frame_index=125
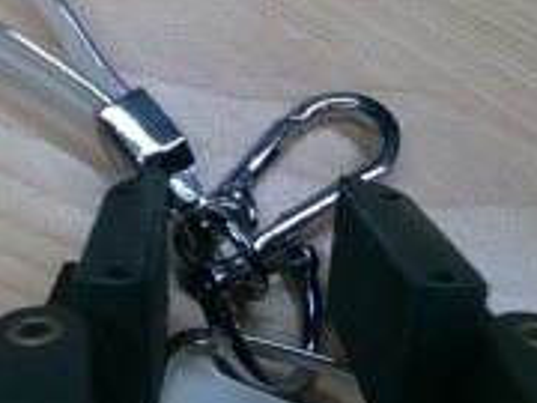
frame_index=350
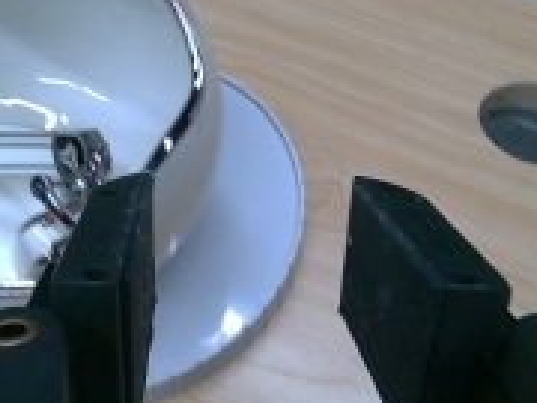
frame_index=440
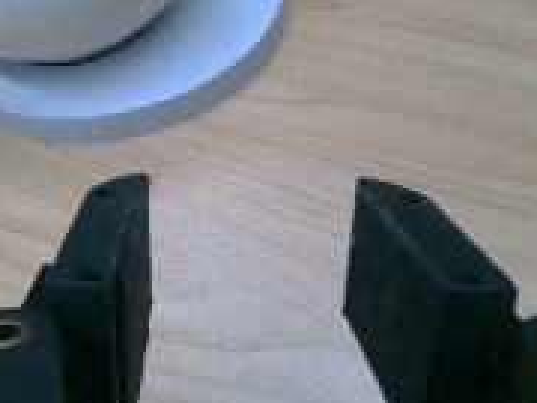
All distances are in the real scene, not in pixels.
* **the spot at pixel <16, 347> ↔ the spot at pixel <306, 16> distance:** 10.7 inches
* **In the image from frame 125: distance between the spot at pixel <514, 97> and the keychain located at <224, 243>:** 2.7 inches
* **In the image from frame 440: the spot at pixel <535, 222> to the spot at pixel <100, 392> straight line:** 7.8 inches
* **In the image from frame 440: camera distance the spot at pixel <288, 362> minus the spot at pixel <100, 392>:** 5.2 inches
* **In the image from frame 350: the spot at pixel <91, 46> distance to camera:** 9.3 inches
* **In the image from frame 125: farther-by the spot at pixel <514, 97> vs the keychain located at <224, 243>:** 1.4 inches
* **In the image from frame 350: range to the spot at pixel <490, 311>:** 3.0 inches
